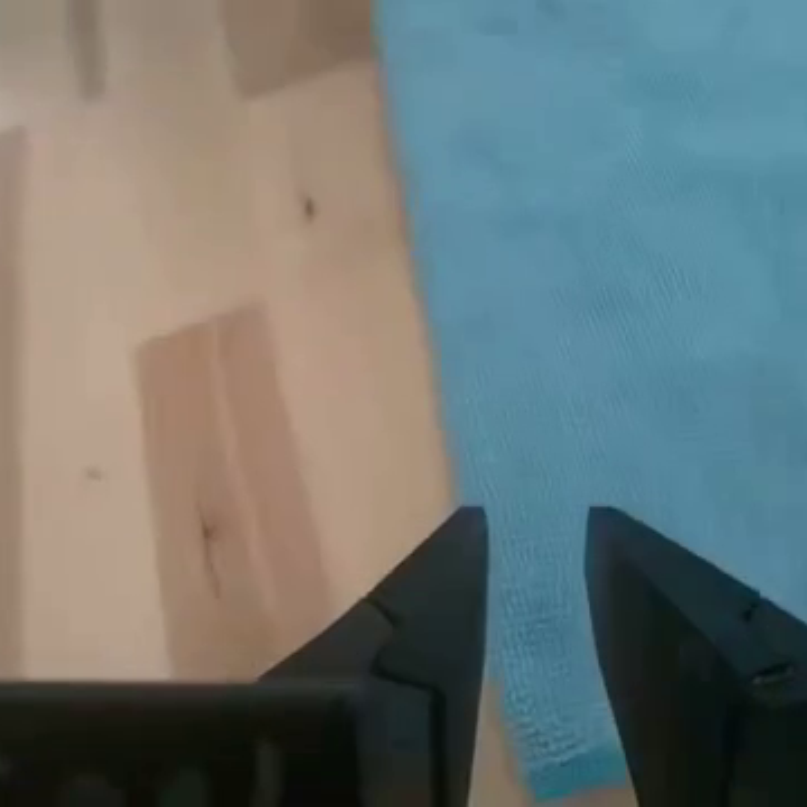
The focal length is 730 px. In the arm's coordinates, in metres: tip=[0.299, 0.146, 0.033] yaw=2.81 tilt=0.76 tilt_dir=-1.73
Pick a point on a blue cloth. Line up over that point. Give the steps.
Blue cloth: pixel (530, 539)
Spot straight below the gripper: (549, 576)
Gap right in the image ≈ -0.004 m
Gap up in the image ≈ 0.008 m
Image right, in the arm's axes = (cos(yaw), sin(yaw)) = (cos(2.81), sin(2.81)) = (-0.946, 0.326)
Image up, in the arm's axes = (-sin(yaw), cos(yaw)) = (-0.326, -0.946)
Move = gap right × image right + gap up × image up = -0.004 × (-0.946, 0.326) + 0.008 × (-0.326, -0.946) = (0.001, -0.009) m
New position = tip + move = (0.299, 0.146) + (0.001, -0.009) = (0.300, 0.137) m
Length of the move = √(0.001² + (-0.009)²) = 0.009 m
Lined up to begin with (within 0.02 m)? 0.009 < 0.02, so yes
